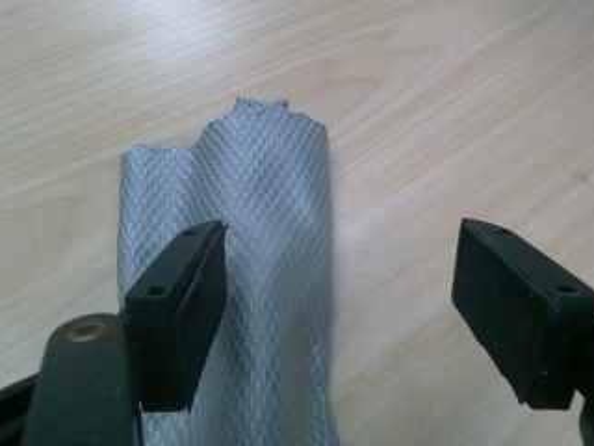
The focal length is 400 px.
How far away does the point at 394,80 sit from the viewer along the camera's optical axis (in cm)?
18.2

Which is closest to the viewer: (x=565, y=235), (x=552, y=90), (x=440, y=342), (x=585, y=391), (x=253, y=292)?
(x=585, y=391)

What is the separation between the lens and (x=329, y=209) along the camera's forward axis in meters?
0.140

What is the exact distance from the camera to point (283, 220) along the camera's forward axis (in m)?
0.124

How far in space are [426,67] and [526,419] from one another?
0.488 ft

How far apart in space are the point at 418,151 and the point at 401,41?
0.215 feet

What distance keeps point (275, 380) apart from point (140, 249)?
62 millimetres

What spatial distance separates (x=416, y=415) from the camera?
0.397 ft

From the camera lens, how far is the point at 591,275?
145 mm

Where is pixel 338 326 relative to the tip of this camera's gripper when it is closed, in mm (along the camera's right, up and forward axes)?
(2, -26, 18)

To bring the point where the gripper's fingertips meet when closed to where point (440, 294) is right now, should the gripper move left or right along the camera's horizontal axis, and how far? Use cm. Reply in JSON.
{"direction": "right", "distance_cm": 3.9}

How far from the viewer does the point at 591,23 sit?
0.212m

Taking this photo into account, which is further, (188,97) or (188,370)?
(188,97)

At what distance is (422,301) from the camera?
13.7 centimetres

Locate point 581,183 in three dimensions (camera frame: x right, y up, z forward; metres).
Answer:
(0.118, 0.017, 0.164)

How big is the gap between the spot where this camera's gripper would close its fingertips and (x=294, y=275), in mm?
15

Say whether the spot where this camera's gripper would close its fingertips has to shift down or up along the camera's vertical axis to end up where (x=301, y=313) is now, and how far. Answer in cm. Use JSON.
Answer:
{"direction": "down", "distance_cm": 1.9}

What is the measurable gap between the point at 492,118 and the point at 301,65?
0.088 m

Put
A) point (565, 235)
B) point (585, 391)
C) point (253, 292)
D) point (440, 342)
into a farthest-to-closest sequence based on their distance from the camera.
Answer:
point (565, 235) → point (440, 342) → point (253, 292) → point (585, 391)

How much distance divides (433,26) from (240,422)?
19.7 cm

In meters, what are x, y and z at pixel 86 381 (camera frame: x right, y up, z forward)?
(-0.029, -0.022, 0.055)

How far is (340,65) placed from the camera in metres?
0.184

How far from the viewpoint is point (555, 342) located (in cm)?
6.6

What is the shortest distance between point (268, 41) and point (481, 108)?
102 mm

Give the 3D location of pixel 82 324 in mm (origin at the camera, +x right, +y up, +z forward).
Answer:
(-36, -17, 67)

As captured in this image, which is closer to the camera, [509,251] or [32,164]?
[509,251]

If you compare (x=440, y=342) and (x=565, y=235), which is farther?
(x=565, y=235)
